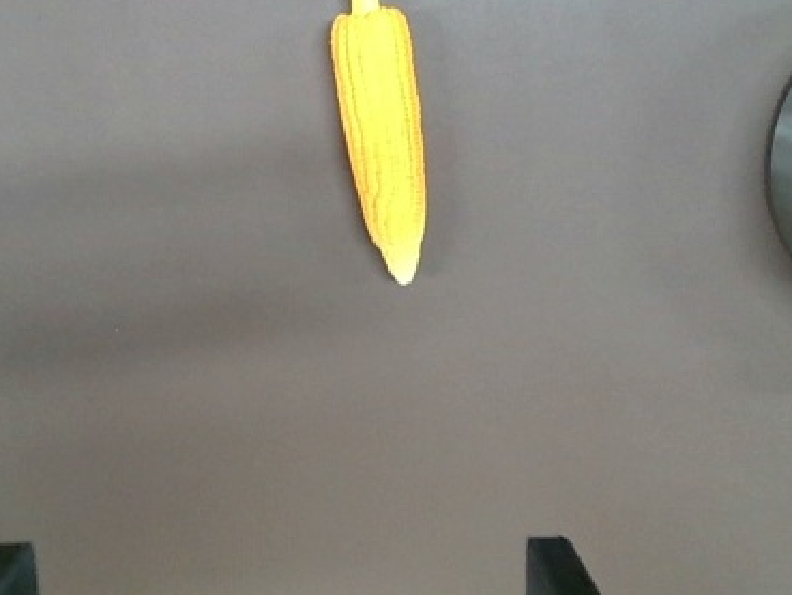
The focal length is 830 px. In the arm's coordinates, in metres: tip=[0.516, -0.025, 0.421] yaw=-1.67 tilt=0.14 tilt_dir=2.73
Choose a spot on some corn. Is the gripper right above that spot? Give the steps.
Corn: pixel (370, 39)
Spot straight below the gripper: (343, 183)
Error right in the image ≈ 0.020 m
Error up in the image ≈ 0.096 m
Image right, in the arm's axes = (cos(yaw), sin(yaw)) = (cos(-1.67), sin(-1.67)) = (-0.099, -0.995)
Image up, in the arm's axes = (-sin(yaw), cos(yaw)) = (0.995, -0.099)
Move = error right · image right + error up · image up = 0.020 · (-0.099, -0.995) + 0.096 · (0.995, -0.099) = (0.094, -0.029) m
New position = tip + move = (0.516, -0.025) + (0.094, -0.029) = (0.610, -0.054) m
Length of the move = √(0.094² + (-0.029)²) = 0.098 m
Lined up (within 0.02 m)? 0.098 ≥ 0.02, so no
